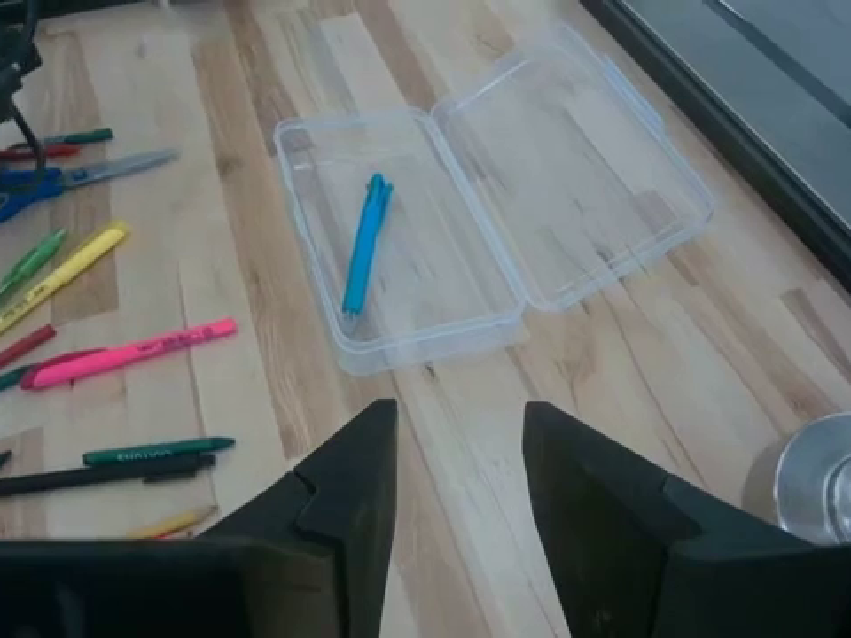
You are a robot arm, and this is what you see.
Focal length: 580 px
**Question:** sideways move needed to align with the pink marker at (x=73, y=365)? A rough figure will do.
**Answer:** Maybe 227 millimetres left.

**Question:** Is the pink marker at (x=73, y=365) beyond where the jaws end up after a 500 millimetres advance along their pointing direction? Write 1 for yes and 0 for no.
**Answer:** 0

**Question:** What's the left-right, up-down, front-back correction to get the jaws on the black pen at (x=167, y=468)? A rough figure will do.
**Answer:** Roughly 152 millimetres left, 141 millimetres down and 189 millimetres forward.

**Question:** If you want to line up with the blue pen at (x=380, y=186), is it a left or a right move?
**Answer:** Left, no doubt.

**Question:** Would a 540 millimetres advance of the TCP along its approach vector fall short of the blue pen at (x=380, y=186)? Write 1 for yes and 0 for no.
**Answer:** 0

